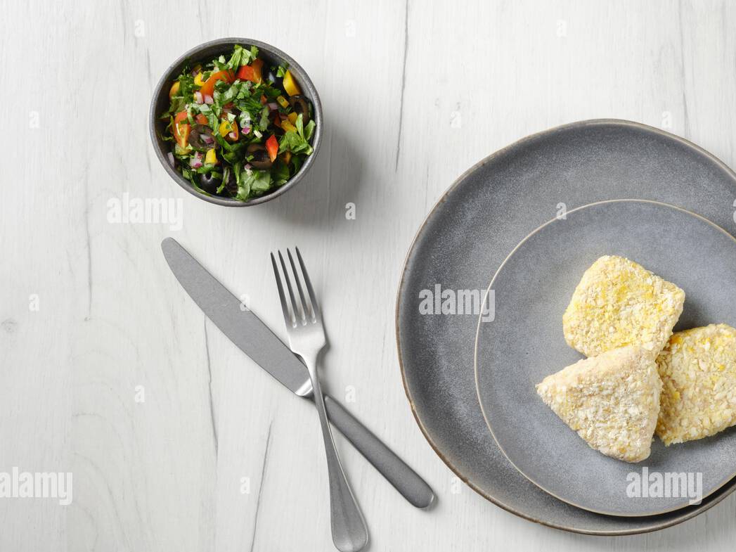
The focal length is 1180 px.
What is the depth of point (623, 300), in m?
0.730
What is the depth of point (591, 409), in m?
0.718
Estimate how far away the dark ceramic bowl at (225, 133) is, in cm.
74.1
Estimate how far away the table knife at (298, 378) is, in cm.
77.7
